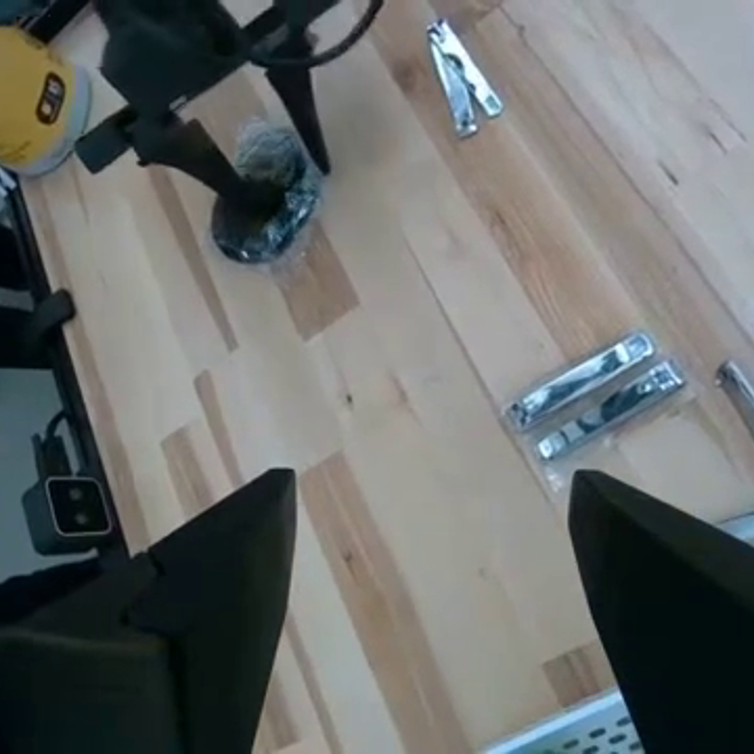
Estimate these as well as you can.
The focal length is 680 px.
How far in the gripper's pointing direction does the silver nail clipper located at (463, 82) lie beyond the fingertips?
35.3 cm

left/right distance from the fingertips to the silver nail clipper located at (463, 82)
Right: 4.5 cm

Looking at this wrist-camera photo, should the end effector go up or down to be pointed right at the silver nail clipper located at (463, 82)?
Up

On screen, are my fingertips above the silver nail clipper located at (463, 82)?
No

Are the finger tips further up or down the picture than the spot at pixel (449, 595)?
Up

